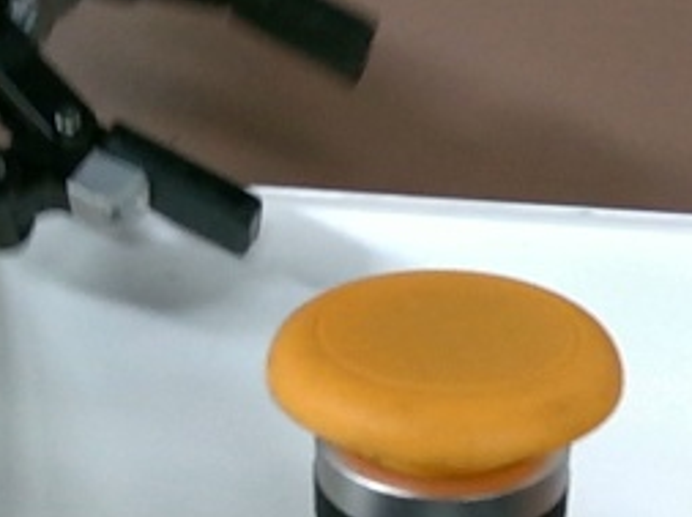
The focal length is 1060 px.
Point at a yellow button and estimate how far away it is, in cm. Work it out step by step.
Pixel: (436, 373)
Opposite edges: (269, 374), (619, 374)
Span in the image = 619 - 269 = 350 px
Real span ≈ 3.7 cm
Distance = focal length · real span / span in the image = 1060 · 3.7 / 350 = 11.2 cm
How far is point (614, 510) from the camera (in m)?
0.264
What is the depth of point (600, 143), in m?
0.476
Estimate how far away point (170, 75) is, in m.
0.514
